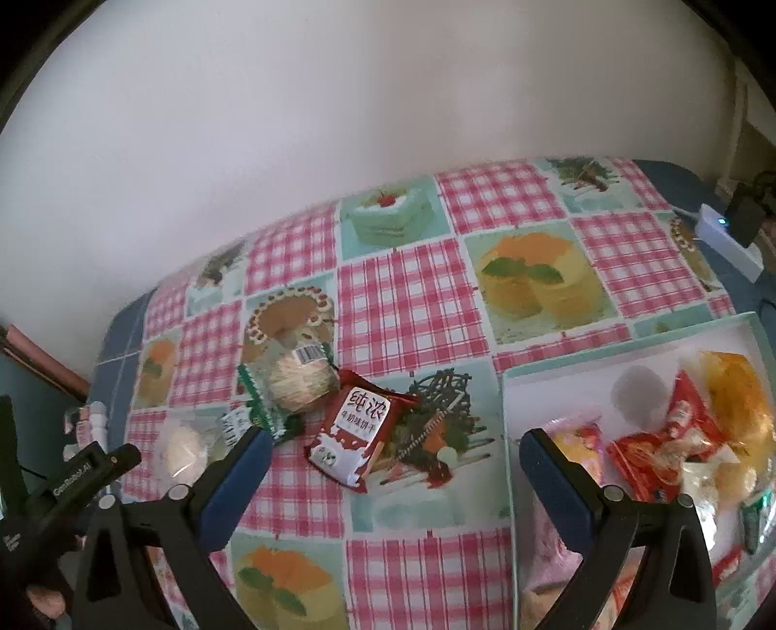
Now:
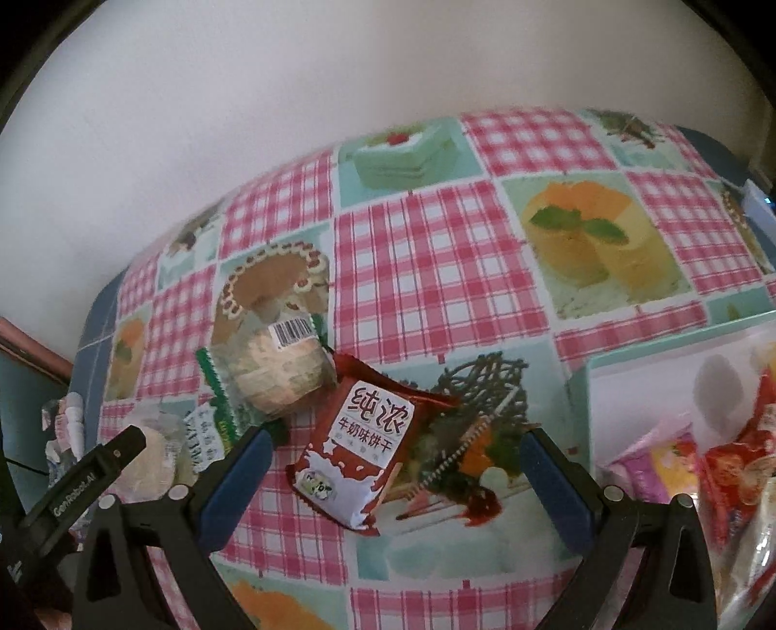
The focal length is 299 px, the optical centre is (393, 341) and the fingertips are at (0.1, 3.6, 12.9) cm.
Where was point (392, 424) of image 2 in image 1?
[376, 414]
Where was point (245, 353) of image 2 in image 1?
[275, 368]
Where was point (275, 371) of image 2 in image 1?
[297, 381]
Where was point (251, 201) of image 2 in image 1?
[270, 248]
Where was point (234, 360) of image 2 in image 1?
[267, 373]
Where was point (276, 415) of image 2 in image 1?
[298, 411]
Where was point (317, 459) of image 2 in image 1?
[326, 438]
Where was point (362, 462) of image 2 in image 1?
[356, 438]
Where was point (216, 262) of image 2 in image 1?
[242, 298]
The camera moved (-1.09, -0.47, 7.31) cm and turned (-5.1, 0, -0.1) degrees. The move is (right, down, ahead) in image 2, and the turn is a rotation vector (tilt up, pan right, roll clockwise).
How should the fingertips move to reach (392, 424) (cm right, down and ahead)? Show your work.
Same point in image 1: (376, 414)
Lens distortion: small
Corrected for the turn = (376, 414) rotated by (5.1, 0, 0.1) degrees = (376, 386)
Disparity in y = 386 - 424 = -38 px
Pixels from centre = 386 - 341 = 45 px
Depth = (focal length * move down - pixels from centre * move ahead) / disparity = (299 * (-0.47) - 45 * 7.31) / (-38) = (-140.53 - 328.95) / (-38) = -469.48 / (-38) = 12.4 cm
Right of the camera: about 0.0 cm
Down from the camera: about 3.6 cm
From the fingertips = (right, down, depth) - fingertips = (0.0, 3.6, 12.4) - (0.1, 3.6, 12.9) = (-0.1, 0.0, -0.5) cm
Would closing now pinch that exact spot? yes
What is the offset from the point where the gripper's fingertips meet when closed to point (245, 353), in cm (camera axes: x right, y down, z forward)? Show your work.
Same point in image 1: (275, 368)
Lens distortion: too large to triangulate
Estimated depth: about 14.8 cm
Right of the camera: about -8.0 cm
Down from the camera: about 0.6 cm
From the fingertips = (right, down, depth) - fingertips = (-8.0, 0.6, 14.8) - (0.1, 3.6, 12.9) = (-8.1, -3.0, 1.9) cm
Would closing now pinch that exact spot? no
